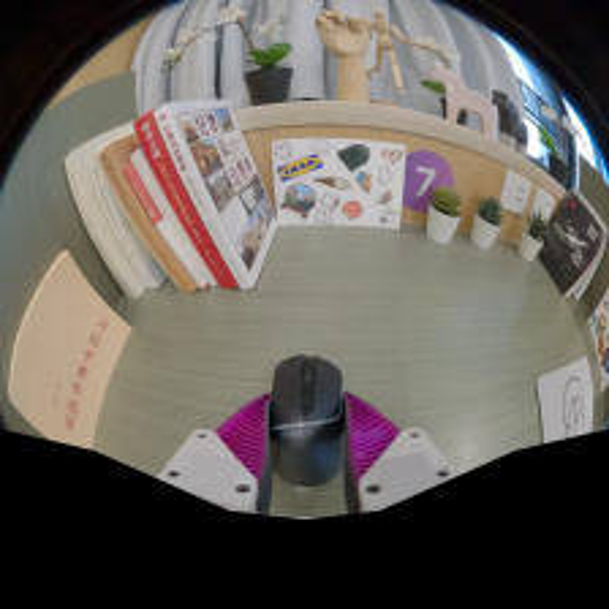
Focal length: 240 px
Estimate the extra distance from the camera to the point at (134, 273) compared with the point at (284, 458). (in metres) 0.159 metres
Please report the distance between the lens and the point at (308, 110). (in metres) 0.258 metres
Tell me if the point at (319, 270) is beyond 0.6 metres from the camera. no
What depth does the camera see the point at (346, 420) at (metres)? 0.113 metres
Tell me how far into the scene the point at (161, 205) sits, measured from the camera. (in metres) 0.203 metres
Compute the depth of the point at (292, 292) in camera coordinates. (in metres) 0.284 metres
